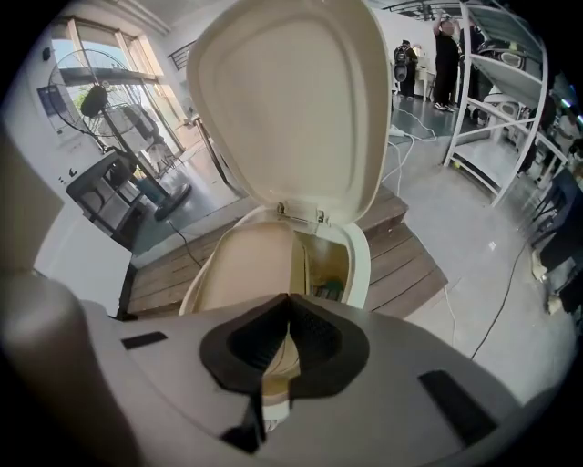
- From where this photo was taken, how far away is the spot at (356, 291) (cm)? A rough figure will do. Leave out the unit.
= 13
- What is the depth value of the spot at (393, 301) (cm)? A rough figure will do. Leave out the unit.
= 39
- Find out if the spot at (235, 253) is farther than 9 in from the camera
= no
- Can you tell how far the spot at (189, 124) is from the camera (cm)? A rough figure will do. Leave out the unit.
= 262
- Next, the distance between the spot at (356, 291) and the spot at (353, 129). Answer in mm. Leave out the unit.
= 150
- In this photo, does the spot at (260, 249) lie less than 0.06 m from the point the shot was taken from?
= no
